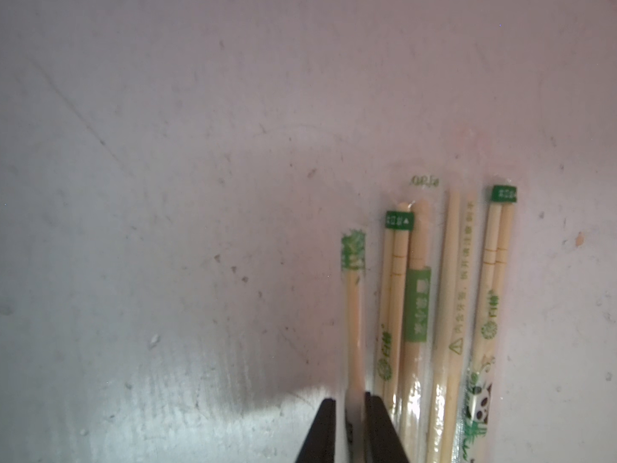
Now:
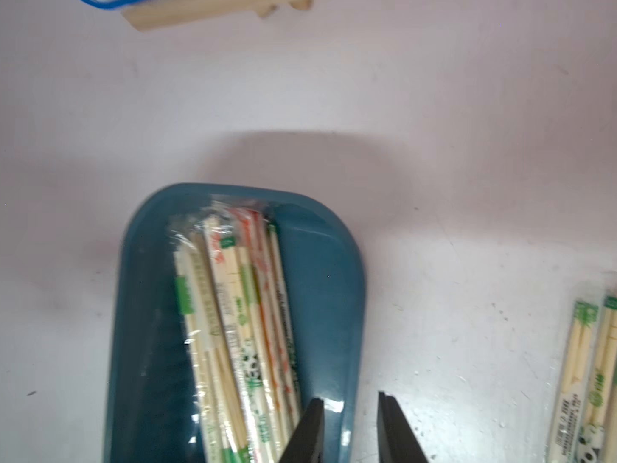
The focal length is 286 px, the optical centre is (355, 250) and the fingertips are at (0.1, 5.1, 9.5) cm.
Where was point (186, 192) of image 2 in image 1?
out of view
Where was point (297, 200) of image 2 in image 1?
out of view
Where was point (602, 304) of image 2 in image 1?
[380, 224]
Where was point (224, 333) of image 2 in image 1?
out of view
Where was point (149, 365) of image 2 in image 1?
out of view
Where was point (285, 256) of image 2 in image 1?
out of view
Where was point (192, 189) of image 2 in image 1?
out of view
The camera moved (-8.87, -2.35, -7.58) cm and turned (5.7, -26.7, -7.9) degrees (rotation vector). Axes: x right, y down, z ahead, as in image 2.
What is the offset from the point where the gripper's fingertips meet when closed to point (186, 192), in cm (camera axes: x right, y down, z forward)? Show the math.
Same point in image 1: out of view, so can't triangulate
Estimated depth ≈ 18.1 cm
Right of the camera ≈ -10.7 cm
Down from the camera ≈ -3.4 cm
From the fingertips = (right, down, depth) - fingertips = (-10.7, -3.4, 18.1) - (0.1, 5.1, 9.5) = (-10.8, -8.5, 8.6) cm
Between the fingers? no
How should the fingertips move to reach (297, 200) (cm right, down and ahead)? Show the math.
Same point in image 1: out of view, so can't triangulate
Estimated depth ≈ 15.1 cm
Right of the camera ≈ -3.1 cm
Down from the camera ≈ -2.4 cm
From the fingertips = (right, down, depth) - fingertips = (-3.1, -2.4, 15.1) - (0.1, 5.1, 9.5) = (-3.2, -7.5, 5.6) cm
Between the fingers? no
